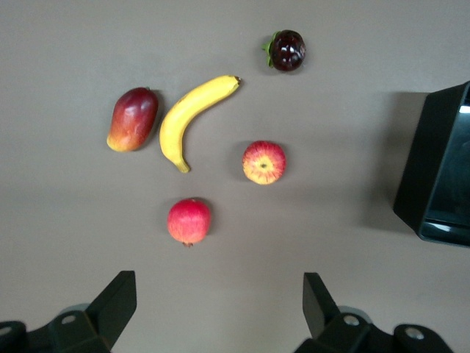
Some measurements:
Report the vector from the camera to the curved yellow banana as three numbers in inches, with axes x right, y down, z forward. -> (-3.3, -4.0, 18.9)
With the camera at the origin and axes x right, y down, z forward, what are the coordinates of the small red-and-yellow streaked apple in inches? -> (1.7, -1.1, 18.2)
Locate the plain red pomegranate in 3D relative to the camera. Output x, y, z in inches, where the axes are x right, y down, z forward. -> (-3.3, 2.8, 19.3)
